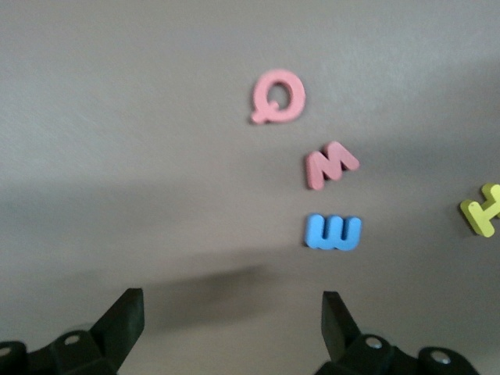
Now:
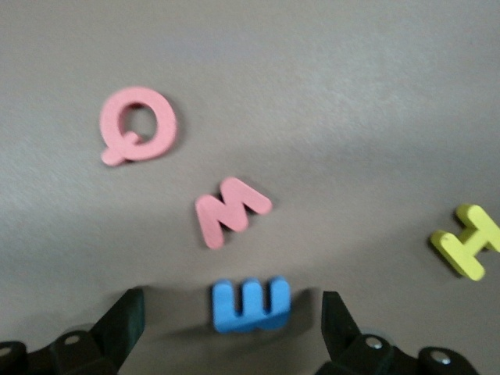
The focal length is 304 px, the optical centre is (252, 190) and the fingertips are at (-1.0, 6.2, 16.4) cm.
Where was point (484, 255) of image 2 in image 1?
[496, 221]
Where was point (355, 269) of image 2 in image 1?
[405, 219]
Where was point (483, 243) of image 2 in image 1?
[497, 212]
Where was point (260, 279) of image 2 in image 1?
[342, 216]
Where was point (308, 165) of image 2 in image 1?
[385, 140]
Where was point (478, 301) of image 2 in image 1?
[486, 253]
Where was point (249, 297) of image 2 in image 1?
[333, 227]
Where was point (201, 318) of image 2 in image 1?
[298, 236]
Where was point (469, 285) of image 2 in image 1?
[482, 241]
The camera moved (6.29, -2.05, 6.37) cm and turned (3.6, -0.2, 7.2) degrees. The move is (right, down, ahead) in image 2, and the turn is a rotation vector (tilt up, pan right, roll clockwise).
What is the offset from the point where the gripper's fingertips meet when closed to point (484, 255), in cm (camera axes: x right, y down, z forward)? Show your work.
Same point in image 1: (496, 221)
Lens distortion: small
With the camera's turn undone = (496, 221) rotated by (-3.6, 0.2, -7.2) degrees = (502, 209)
Shift in y = 209 − 255 = -46 px
Pixels from centre = 209 − 190 = 19 px
Depth = (focal length × move down − pixels from centre × move ahead) / shift = (304 × (-2.05) − 19 × 6.37) / (-46) = (-623.2 − 121.03) / (-46) = -744.23 / (-46) = 16.2 cm
Right of the camera = (x − centre x) × depth / focal length = (484 − 252) × 16.2 / 304 = 12.4 cm
Down from the camera = (y − centre y) × depth / focal length = (255 − 190) × 16.2 / 304 = 3.5 cm
From the fingertips = (right, down, depth) − fingertips = (12.4, 3.5, 16.2) − (-1.0, 6.2, 16.4) = (13.4, -2.7, -0.2) cm
Between the fingers? no
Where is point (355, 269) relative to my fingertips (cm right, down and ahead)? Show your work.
Same point in image 1: (405, 219)
Lens distortion: small
With the camera's turn undone = (405, 219) rotated by (-3.6, 0.2, -7.2) degrees = (411, 219)
Shift in x = 411 − 355 = 56 px
Pixels from centre = 411 − 252 = 159 px
Depth = (focal length × move right − pixels from centre × move ahead) / shift = (304 × 6.29 − 159 × 6.37) / 56 = (1912.16 − 1012.83) / 56 = 899.33 / 56 = 16.1 cm
Right of the camera = (x − centre x) × depth / focal length = (355 − 252) × 16.1 / 304 = 5.5 cm
Down from the camera = (y − centre y) × depth / focal length = (269 − 190) × 16.1 / 304 = 4.2 cm
From the fingertips = (right, down, depth) − fingertips = (5.5, 4.2, 16.1) − (-1.0, 6.2, 16.4) = (6.5, -2.0, -0.3) cm
Between the fingers? no
